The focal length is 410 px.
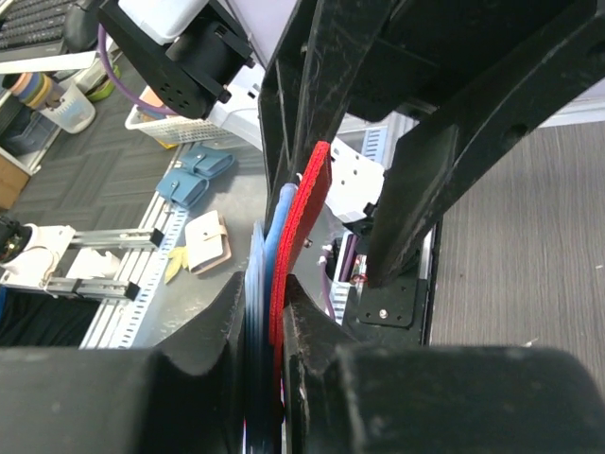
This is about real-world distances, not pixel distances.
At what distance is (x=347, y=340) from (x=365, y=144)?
663 mm

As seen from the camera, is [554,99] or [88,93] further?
[88,93]

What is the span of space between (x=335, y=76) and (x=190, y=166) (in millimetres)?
739

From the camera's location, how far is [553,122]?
61.3cm

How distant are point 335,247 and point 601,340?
0.328 meters

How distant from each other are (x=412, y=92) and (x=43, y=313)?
3.003 feet

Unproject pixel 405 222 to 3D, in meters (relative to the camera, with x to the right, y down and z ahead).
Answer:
(0.041, -0.002, 0.167)

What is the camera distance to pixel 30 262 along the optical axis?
0.816 meters

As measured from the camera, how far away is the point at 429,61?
157mm

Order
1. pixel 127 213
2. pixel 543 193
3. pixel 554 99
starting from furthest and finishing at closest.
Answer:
pixel 127 213 > pixel 543 193 > pixel 554 99

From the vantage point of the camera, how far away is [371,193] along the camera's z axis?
449 millimetres

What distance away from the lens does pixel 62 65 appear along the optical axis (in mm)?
522

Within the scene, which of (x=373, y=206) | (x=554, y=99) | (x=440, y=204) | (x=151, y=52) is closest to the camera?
(x=554, y=99)

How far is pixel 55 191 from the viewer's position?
9.405 ft

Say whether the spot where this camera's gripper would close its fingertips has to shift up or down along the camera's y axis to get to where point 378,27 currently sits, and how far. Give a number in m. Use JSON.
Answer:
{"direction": "up", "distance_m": 0.080}

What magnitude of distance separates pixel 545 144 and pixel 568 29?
53.1cm

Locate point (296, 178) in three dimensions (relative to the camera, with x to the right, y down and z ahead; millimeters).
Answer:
(-2, -17, 144)

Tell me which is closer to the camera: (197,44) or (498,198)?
(197,44)

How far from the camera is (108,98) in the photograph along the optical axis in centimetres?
340.2

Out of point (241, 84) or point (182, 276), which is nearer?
point (241, 84)

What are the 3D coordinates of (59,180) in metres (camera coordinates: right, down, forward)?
(-1.836, -0.354, 2.942)

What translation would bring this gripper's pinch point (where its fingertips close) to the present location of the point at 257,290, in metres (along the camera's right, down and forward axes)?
(0.002, -0.003, -0.042)

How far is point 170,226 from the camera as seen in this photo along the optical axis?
2.623 feet

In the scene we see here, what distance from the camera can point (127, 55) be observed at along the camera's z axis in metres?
0.364

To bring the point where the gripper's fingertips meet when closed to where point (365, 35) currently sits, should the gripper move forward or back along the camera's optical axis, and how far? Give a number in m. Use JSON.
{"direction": "back", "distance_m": 0.022}

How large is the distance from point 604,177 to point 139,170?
246.1cm

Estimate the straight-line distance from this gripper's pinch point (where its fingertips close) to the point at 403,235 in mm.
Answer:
59
